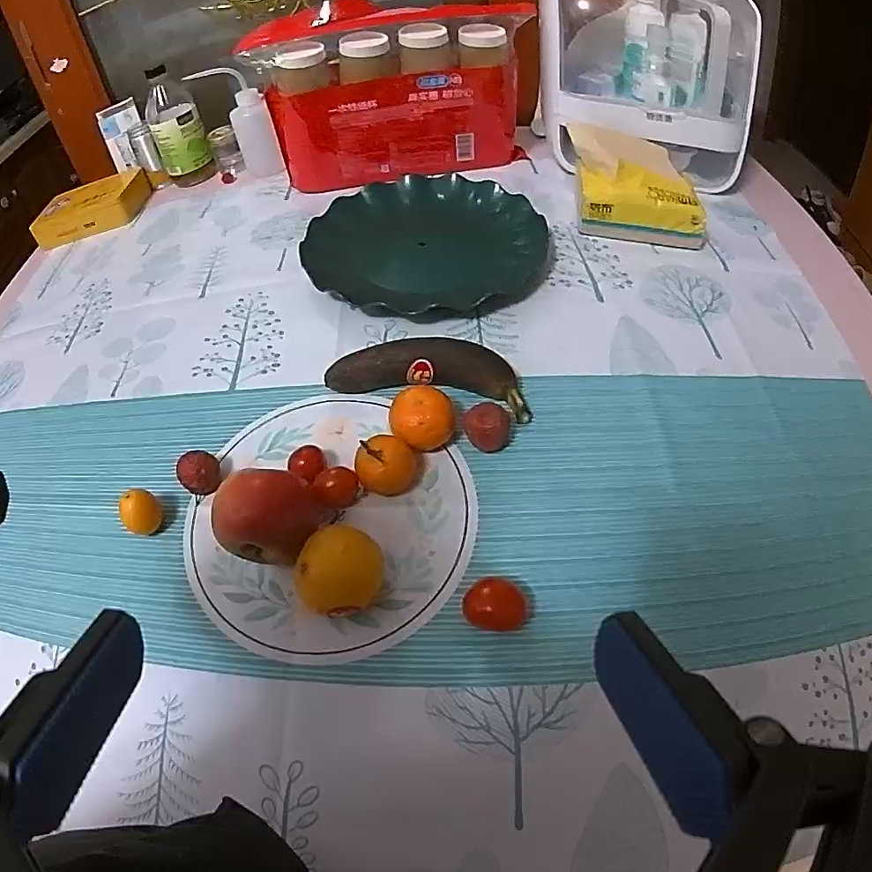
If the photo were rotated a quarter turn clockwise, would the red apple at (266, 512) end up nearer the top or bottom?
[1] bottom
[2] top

[2] top

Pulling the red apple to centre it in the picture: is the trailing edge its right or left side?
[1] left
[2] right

[1] left

